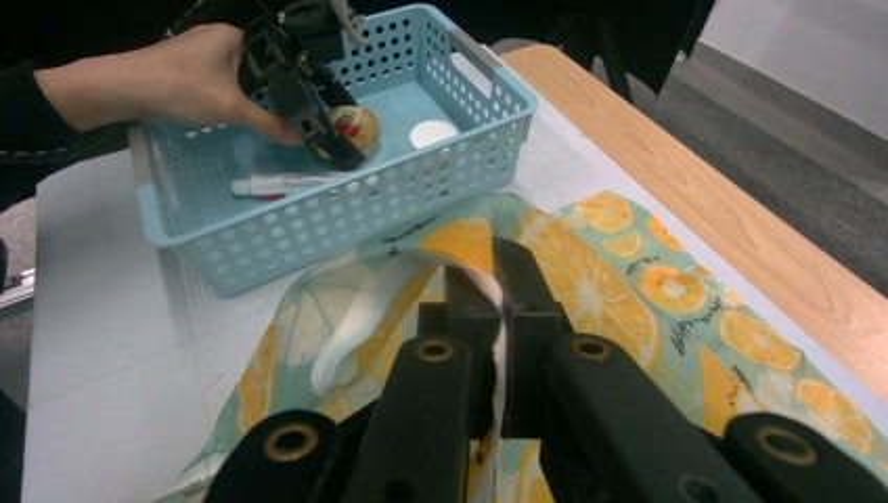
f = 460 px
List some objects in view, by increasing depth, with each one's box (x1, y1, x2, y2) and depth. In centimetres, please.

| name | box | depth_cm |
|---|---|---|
| white round object | [410, 119, 459, 149] | 37.8 |
| white tube | [230, 172, 337, 199] | 39.6 |
| blue plastic basket | [130, 4, 536, 298] | 50.6 |

